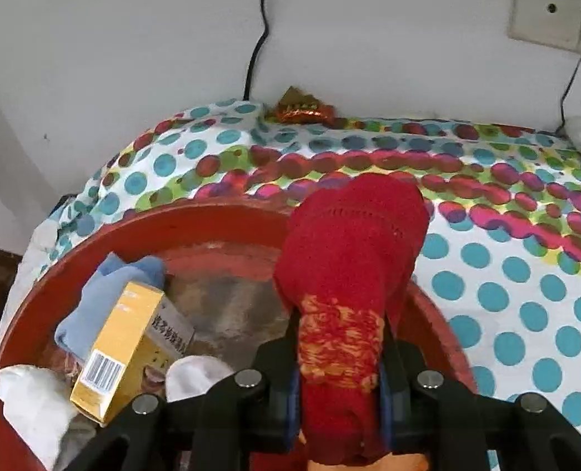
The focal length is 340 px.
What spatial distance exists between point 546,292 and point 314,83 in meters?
0.314

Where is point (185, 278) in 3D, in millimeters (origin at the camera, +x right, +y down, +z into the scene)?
(-82, 33, 255)

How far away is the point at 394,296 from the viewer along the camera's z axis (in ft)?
0.353

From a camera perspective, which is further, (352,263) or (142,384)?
(142,384)

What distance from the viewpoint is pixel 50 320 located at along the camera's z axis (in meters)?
0.228

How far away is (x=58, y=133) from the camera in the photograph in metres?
0.505

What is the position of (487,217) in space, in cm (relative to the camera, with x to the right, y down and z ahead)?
(16.4, -1.4, 25.2)

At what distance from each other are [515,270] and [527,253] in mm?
22

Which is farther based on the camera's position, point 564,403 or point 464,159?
point 464,159

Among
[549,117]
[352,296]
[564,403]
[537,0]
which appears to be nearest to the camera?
[352,296]

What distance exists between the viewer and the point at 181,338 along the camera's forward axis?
0.682ft

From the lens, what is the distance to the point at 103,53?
14.50 inches

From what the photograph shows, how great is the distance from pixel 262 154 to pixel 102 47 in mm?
289

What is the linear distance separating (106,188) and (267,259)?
0.233 m

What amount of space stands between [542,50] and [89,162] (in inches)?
27.56

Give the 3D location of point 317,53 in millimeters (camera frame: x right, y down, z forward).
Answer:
(25, -194, 328)

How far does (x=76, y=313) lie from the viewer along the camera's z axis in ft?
0.648

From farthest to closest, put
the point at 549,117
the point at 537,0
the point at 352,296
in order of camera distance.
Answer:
the point at 549,117 > the point at 537,0 > the point at 352,296

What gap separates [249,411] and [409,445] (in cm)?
3.8

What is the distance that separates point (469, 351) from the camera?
18.6cm

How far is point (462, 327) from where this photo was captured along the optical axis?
7.74 inches

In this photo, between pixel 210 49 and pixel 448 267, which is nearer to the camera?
pixel 448 267

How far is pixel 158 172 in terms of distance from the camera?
324mm
